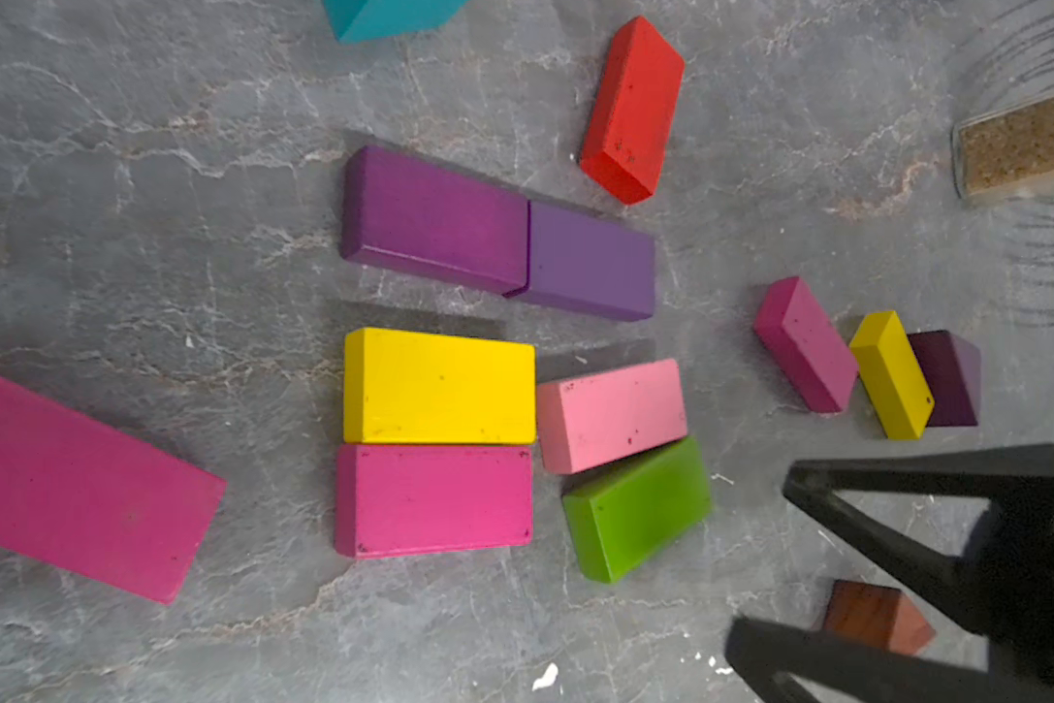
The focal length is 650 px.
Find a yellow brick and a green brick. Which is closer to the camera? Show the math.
Yellow brick: at (445, 391), depth ≈ 19.1 cm
Green brick: at (639, 508), depth ≈ 23.0 cm
Comparison: 19.1 < 23.0
Answer: yellow brick
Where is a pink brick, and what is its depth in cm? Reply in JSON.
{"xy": [613, 415], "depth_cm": 22.7}
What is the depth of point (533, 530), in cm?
22.3
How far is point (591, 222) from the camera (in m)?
0.228
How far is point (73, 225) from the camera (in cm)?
15.5
